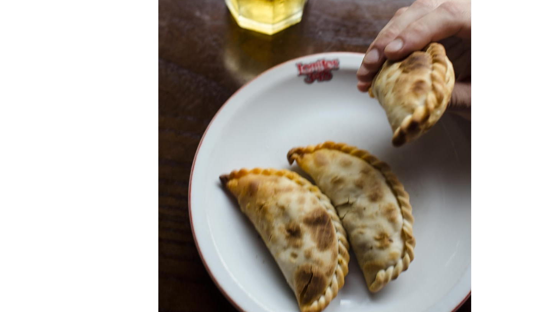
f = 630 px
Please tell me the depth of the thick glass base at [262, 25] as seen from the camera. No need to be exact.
52cm
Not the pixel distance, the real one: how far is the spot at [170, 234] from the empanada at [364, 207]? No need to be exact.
14cm
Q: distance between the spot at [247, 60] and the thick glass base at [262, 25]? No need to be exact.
3cm
